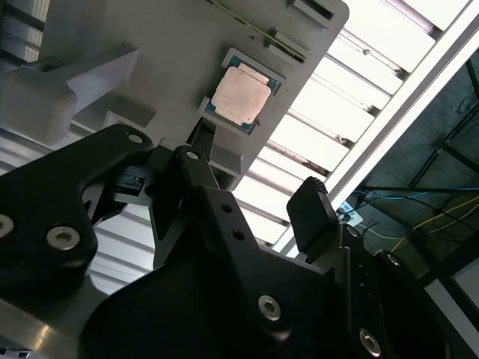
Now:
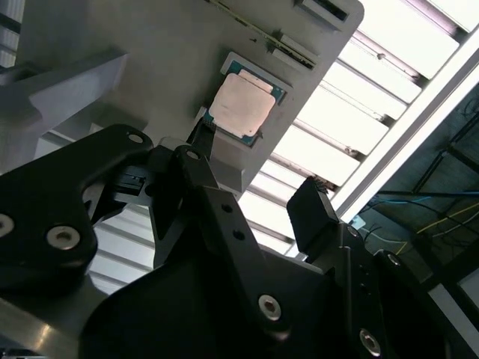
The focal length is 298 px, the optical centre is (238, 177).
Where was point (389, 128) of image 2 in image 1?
[375, 117]
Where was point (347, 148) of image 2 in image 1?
[337, 136]
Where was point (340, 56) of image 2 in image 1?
[328, 51]
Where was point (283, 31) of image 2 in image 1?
[277, 28]
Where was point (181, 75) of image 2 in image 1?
[186, 69]
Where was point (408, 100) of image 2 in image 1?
[391, 92]
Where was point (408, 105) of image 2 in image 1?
[391, 96]
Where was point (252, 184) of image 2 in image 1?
[250, 169]
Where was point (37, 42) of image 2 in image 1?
[58, 38]
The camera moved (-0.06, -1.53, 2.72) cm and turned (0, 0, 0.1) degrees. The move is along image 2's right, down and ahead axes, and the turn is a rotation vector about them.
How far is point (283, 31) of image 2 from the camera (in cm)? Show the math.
Same point in image 1: (277, 28)
Lens distortion: small
Corrected for the turn = (277, 28) rotated by (0, 0, -0.1) degrees = (277, 28)
Parallax in x = 277 - 283 = -6 px, too small to triangulate
Depth ≈ 22.0 cm
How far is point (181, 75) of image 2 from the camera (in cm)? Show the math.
Same point in image 1: (186, 69)
Lens distortion: small
Corrected for the turn = (186, 69) rotated by (0, 0, -0.1) degrees = (186, 69)
Parallax in y = 69 - 75 = -6 px, too small to triangulate
Depth ≈ 23.6 cm
